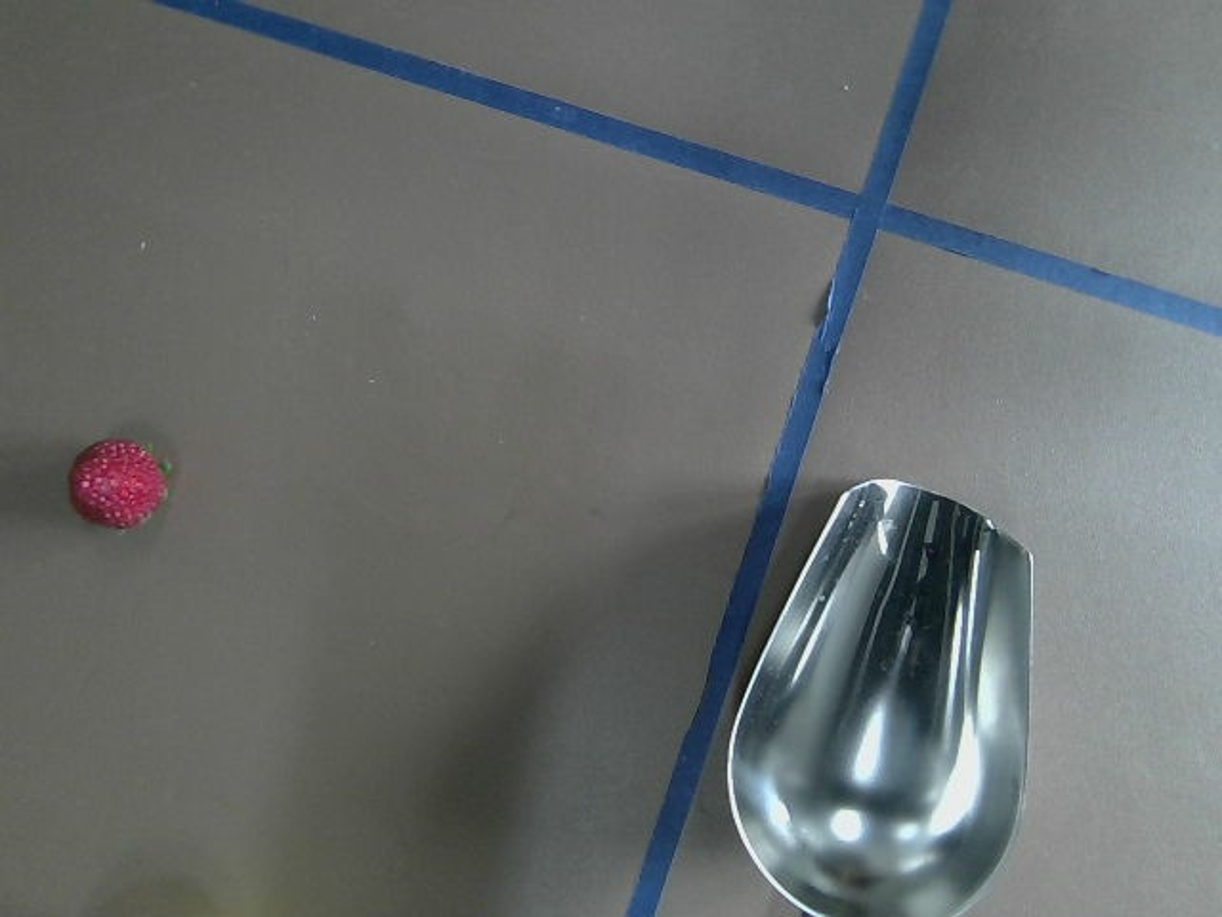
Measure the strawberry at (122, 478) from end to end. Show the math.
True size: about 3.2 cm
Endpoints: (83, 518), (150, 451)
Size in the image = sqrt((150 - 83)^2 + (518 - 451)^2) = 95 px
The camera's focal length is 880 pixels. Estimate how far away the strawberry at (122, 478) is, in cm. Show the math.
Distance from the camera = focal length * true size / size in the image = 880 * 3.2 / 95 = 29.6 cm
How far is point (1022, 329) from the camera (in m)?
0.327
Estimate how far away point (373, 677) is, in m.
0.329
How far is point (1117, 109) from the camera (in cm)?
32.7
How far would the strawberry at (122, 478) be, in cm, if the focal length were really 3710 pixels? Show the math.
Distance from the camera = focal length * true size / size in the image = 3710 * 3.2 / 95 = 125.0 cm
